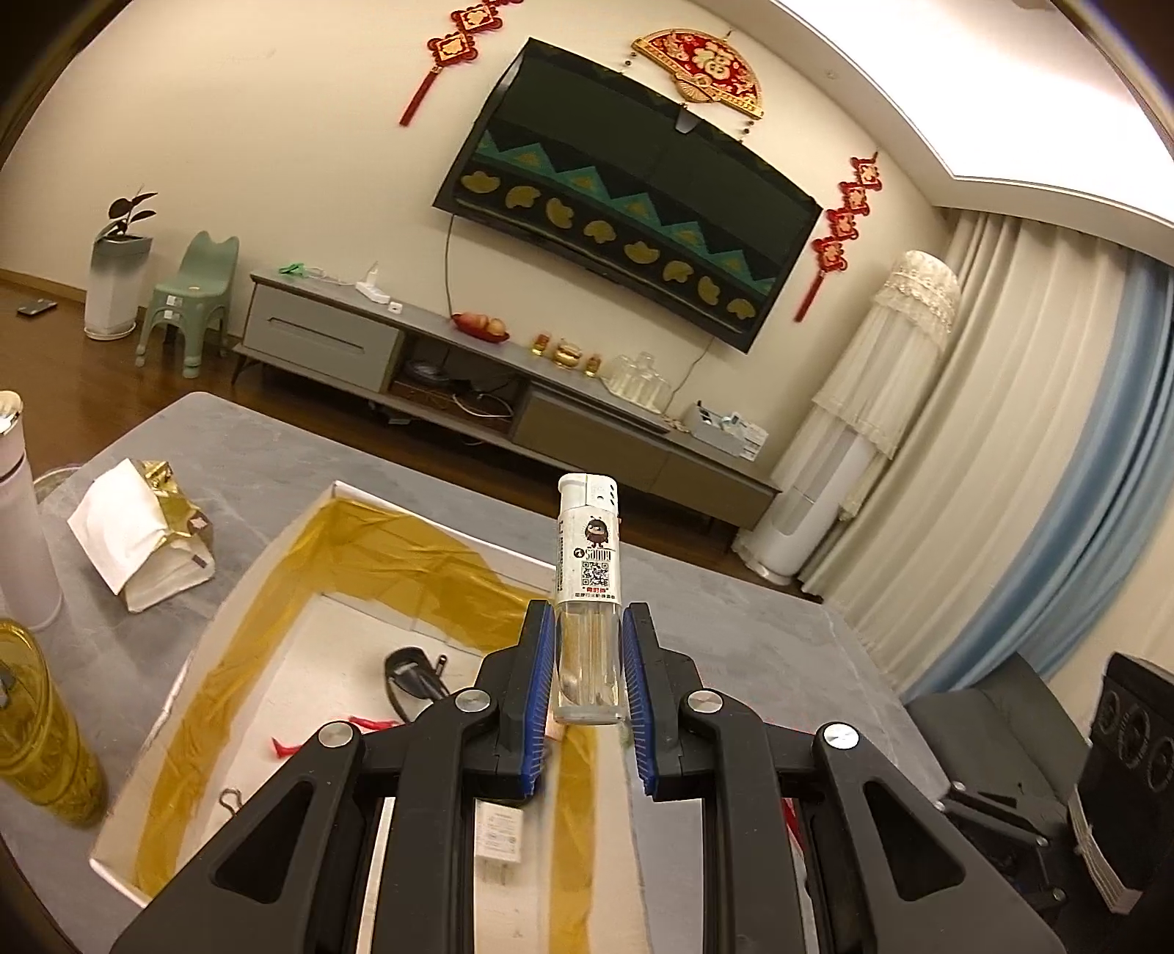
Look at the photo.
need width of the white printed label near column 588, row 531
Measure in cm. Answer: From the image, the width of the white printed label near column 588, row 531 is estimated at 1.7 centimeters.
